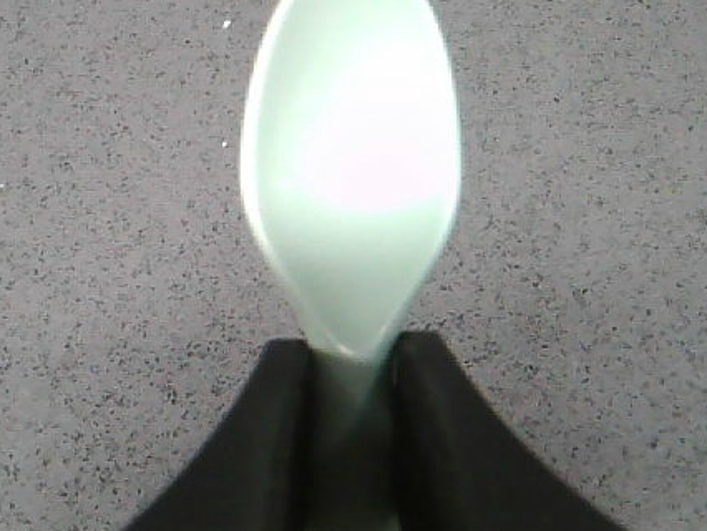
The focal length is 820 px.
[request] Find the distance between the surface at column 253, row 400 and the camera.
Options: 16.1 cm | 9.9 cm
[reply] 9.9 cm
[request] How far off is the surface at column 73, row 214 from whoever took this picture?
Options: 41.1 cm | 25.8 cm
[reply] 41.1 cm
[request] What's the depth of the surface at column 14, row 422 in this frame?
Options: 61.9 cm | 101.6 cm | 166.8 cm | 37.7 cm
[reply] 37.7 cm
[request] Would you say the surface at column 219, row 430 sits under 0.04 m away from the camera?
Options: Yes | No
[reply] No
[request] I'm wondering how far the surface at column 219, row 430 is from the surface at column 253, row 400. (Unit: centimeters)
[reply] 0.8 cm
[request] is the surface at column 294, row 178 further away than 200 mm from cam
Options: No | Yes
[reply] No
